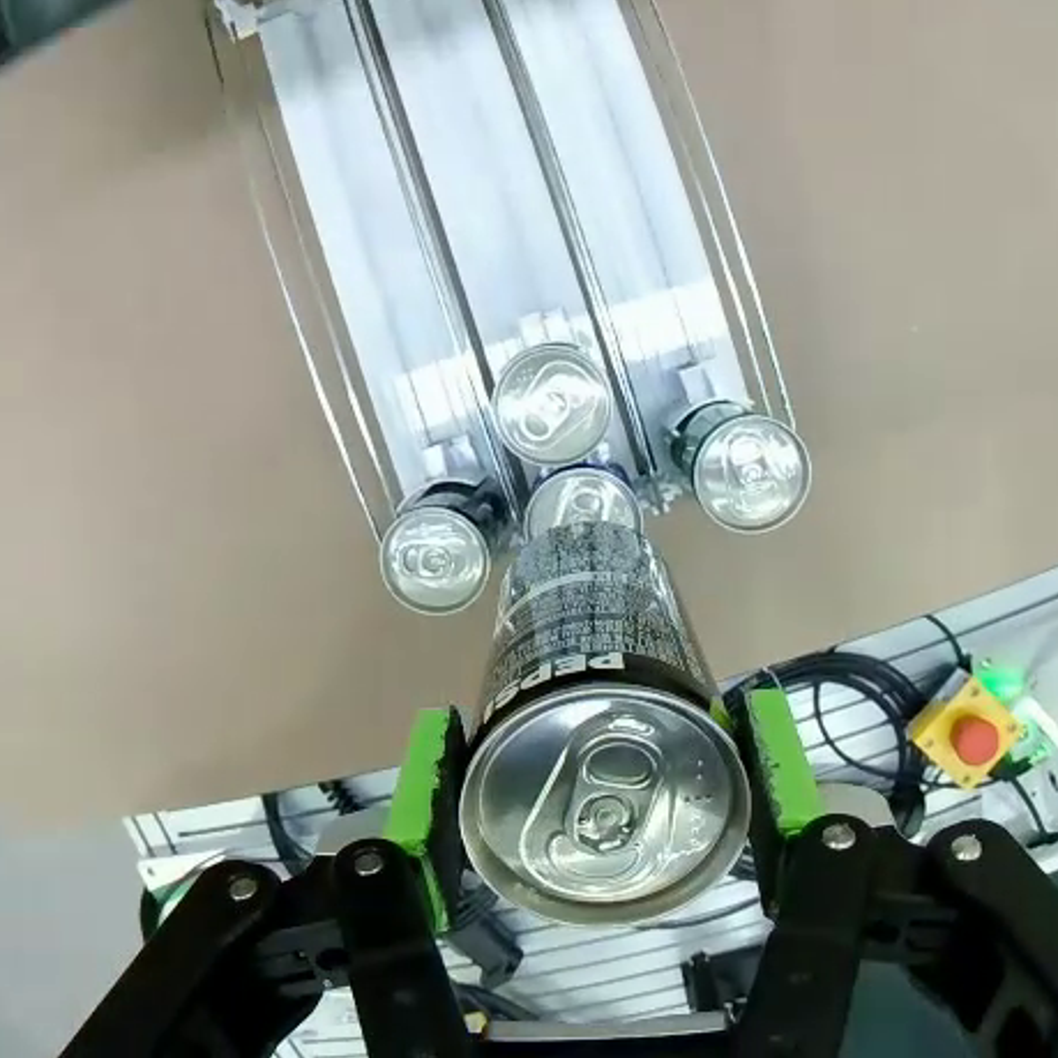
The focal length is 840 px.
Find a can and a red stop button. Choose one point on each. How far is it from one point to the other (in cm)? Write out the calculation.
Can: pixel (602, 807), depth ≈ 12.8 cm
Red stop button: pixel (978, 738), depth ≈ 57.5 cm
Gap across the image ≈ 35.6 cm
Depth gap = 57.5 - 12.8 = 44.7 cm
Straight-line distance = sqrt(gap across the image^2 + depth gap^2) = sqrt(35.6^2 + 44.7^2) = 57.1 cm
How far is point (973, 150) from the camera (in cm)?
44.6
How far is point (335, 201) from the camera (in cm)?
46.4
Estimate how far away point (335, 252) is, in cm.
47.1
